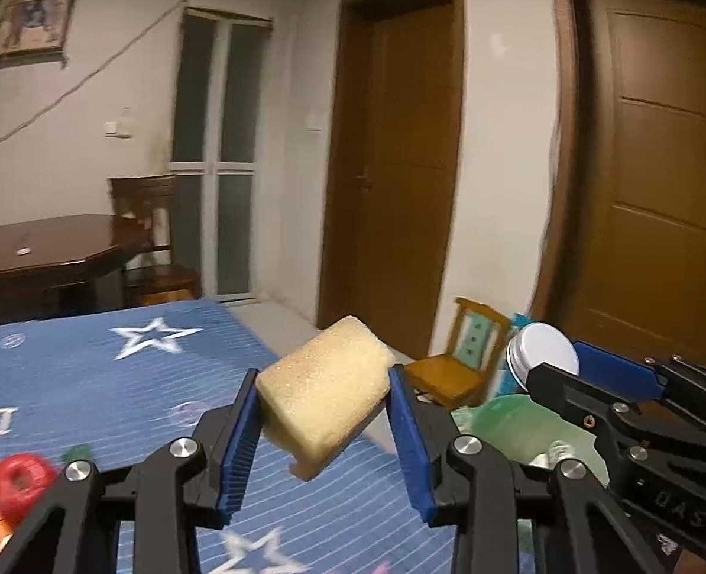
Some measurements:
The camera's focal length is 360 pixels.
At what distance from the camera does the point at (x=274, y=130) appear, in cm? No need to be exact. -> approx. 241 cm
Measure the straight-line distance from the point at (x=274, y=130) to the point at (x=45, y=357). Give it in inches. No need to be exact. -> approx. 93 in
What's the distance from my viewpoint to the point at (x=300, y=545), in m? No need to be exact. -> approx. 0.23 m
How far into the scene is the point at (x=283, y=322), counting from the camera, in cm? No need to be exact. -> approx. 242 cm
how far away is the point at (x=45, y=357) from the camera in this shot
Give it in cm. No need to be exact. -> approx. 39 cm
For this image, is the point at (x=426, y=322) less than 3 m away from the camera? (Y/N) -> Y
